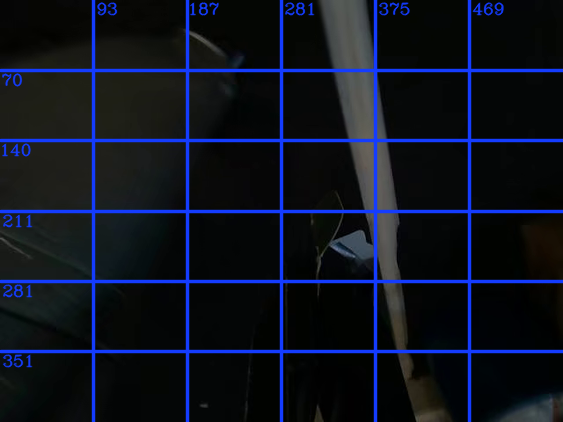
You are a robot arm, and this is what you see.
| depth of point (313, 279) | 0.084 m |
